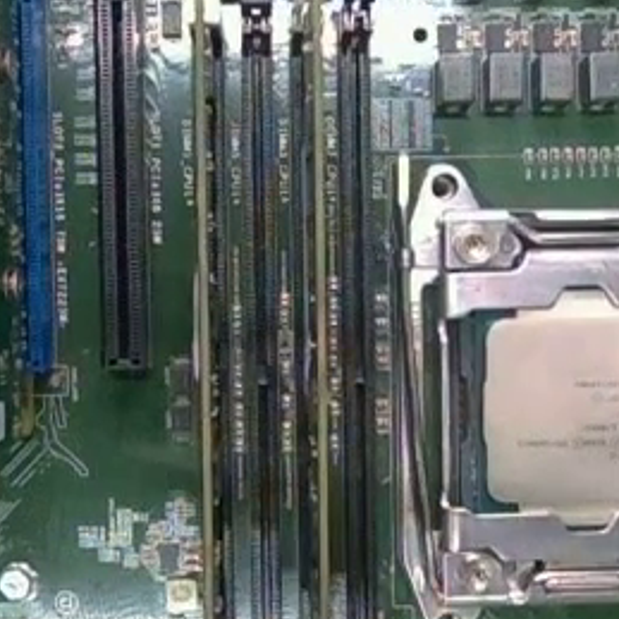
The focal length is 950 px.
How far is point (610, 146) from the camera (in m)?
0.201
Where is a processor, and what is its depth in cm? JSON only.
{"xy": [584, 417], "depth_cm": 19.6}
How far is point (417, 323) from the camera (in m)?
0.201
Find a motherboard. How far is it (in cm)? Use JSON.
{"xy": [65, 574], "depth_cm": 20.4}
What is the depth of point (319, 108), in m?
0.194
